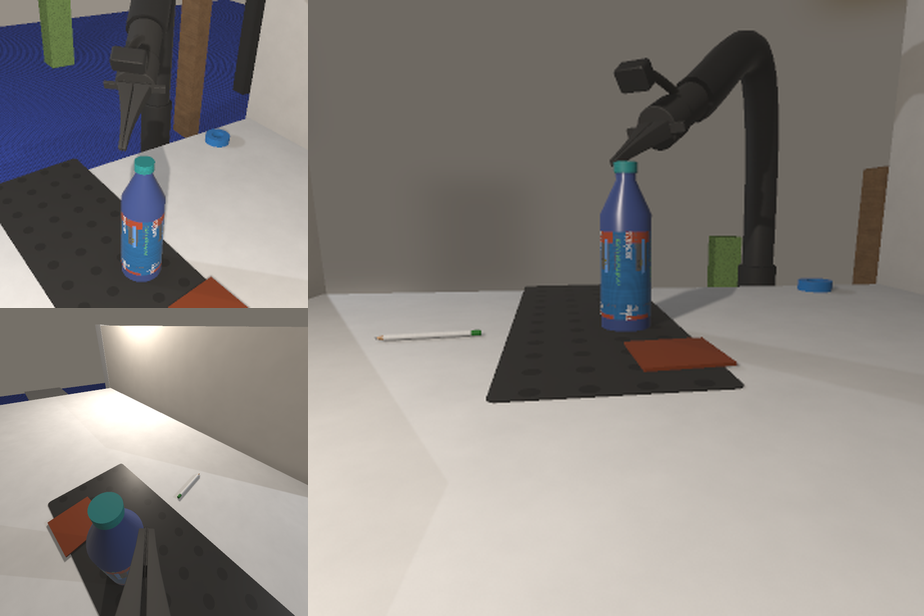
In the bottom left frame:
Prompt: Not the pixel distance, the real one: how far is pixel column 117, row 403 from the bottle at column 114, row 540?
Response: Around 88 cm

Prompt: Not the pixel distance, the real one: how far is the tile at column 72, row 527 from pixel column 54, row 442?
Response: Around 38 cm

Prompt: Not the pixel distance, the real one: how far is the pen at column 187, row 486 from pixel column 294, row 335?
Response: Around 46 cm

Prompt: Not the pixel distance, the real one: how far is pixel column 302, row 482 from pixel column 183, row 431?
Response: Around 45 cm

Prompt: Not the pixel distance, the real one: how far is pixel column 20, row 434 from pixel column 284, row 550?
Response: Around 92 cm

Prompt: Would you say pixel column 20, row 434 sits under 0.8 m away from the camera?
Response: Yes

